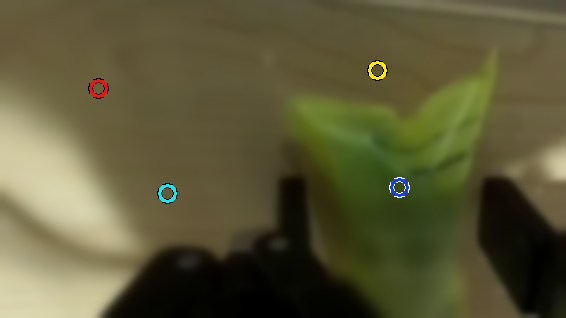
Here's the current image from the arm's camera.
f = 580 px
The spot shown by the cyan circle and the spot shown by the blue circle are 2.6 in apart.
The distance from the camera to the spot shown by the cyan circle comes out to 6.6 in.
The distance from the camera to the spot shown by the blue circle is 5.6 in.
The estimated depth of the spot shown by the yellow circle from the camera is 5.9 in.
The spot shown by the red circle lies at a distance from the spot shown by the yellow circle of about 2.8 in.
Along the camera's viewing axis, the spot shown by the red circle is 5.8 in out.
